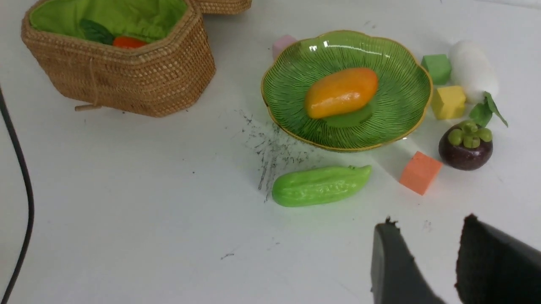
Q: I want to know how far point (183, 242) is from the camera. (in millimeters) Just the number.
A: 488
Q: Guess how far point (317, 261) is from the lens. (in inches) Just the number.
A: 18.2
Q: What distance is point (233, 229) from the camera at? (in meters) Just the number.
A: 0.494
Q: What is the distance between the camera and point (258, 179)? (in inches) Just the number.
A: 21.1
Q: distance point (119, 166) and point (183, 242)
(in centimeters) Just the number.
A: 16.8
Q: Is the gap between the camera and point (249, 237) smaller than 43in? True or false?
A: true
